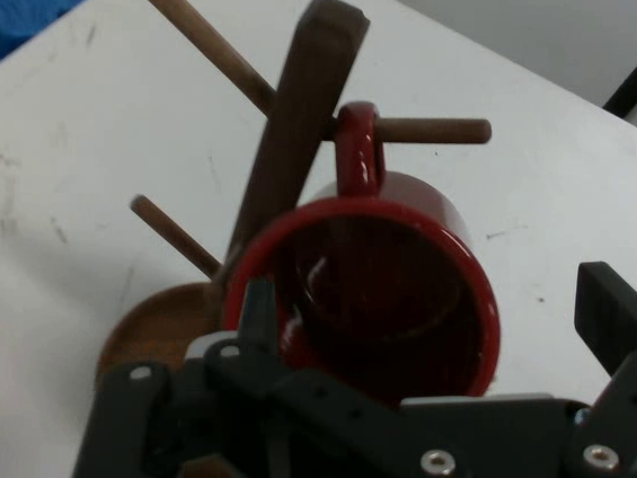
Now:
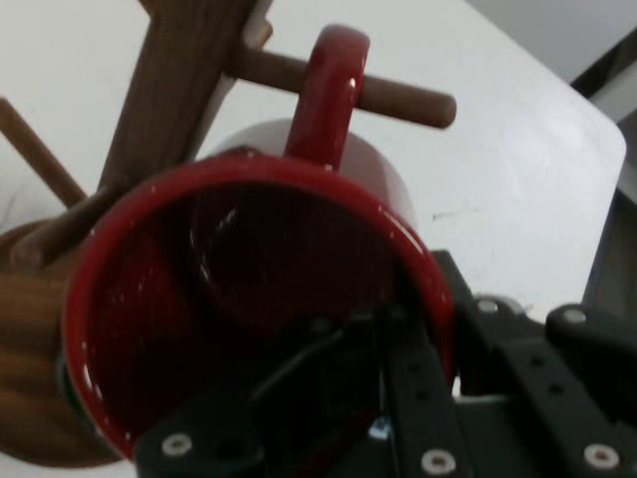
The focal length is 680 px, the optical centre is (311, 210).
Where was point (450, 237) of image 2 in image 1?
[504, 252]
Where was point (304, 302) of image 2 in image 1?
[385, 294]
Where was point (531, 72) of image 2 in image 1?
[558, 97]
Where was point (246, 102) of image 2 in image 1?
hidden
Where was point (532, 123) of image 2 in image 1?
[566, 142]
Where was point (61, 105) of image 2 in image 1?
[158, 186]
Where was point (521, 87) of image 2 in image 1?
[550, 112]
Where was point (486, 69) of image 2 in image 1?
[515, 101]
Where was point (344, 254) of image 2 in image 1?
[409, 251]
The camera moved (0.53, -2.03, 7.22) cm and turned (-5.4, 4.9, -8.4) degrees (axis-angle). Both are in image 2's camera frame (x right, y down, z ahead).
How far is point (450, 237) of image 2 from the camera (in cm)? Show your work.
In image 1: (504, 252)
Lens distortion: small
Without the rotation = (504, 252) rotated by (5.4, -4.9, 8.4) degrees = (439, 211)
Disparity in y = 211 - 237 = -26 px
Pixels from centre = 211 - 210 = 1 px
Depth = (focal length · move down - pixels from centre · move ahead) / disparity = (680 · (-2.03) - 1 · 7.22) / (-26) = (-1380.4 - 7.22) / (-26) = -1387.62 / (-26) = 53.4 cm
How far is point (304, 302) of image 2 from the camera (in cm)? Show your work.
In image 1: (385, 294)
Lens distortion: small
Without the rotation = (385, 294) rotated by (5.4, -4.9, 8.4) degrees = (318, 235)
Disparity in y = 235 - 302 = -67 px
Pixels from centre = 235 - 210 = 25 px
Depth = (focal length · move down - pixels from centre · move ahead) / disparity = (680 · (-2.03) - 25 · 7.22) / (-67) = (-1380.4 - 180.5) / (-67) = -1560.9 / (-67) = 23.3 cm
